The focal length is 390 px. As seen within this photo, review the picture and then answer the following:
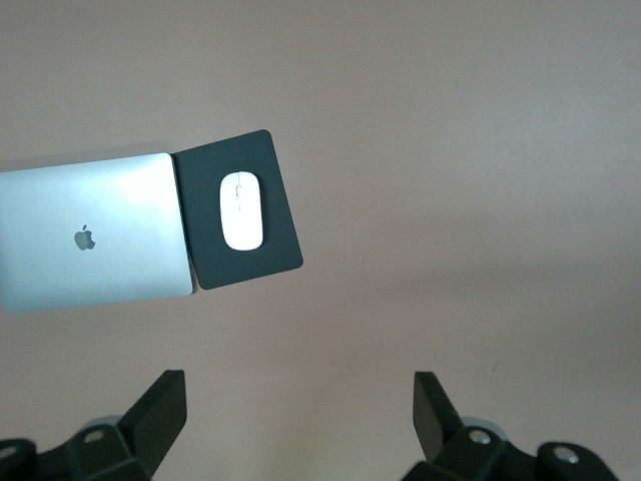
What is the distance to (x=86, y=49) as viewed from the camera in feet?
1.794

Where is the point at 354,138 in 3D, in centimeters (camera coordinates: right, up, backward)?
(4.4, 15.2, -55.8)

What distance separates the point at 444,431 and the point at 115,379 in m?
0.642

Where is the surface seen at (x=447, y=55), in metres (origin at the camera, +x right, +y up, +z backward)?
(0.173, 0.265, -0.540)

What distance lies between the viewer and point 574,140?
0.553 m

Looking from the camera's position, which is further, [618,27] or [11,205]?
[11,205]

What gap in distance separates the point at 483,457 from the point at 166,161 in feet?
1.825

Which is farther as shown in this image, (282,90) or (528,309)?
(528,309)

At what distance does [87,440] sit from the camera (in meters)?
0.102

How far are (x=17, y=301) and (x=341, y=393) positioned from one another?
1.706 ft

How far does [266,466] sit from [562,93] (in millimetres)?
726

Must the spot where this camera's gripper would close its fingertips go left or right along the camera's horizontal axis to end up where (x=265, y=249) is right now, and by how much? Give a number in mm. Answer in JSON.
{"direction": "left", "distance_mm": 76}

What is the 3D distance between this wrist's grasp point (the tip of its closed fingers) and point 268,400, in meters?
0.494

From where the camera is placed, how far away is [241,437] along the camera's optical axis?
24.65 inches

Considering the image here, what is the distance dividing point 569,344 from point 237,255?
527mm

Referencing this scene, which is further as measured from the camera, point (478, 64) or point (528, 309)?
point (528, 309)

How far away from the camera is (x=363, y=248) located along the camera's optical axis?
0.580 metres

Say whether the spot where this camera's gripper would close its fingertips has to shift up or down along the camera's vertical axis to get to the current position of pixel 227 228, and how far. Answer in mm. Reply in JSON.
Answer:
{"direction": "up", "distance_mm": 85}

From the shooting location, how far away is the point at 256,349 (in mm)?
604

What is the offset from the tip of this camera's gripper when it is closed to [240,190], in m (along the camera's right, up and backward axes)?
(-0.107, 0.139, -0.386)

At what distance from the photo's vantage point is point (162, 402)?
0.129 meters

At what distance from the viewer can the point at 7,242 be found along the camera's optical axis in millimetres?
576

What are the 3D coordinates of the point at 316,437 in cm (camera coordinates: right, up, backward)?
(-1.1, -31.1, -62.4)

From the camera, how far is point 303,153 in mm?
562

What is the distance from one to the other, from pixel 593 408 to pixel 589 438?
52mm
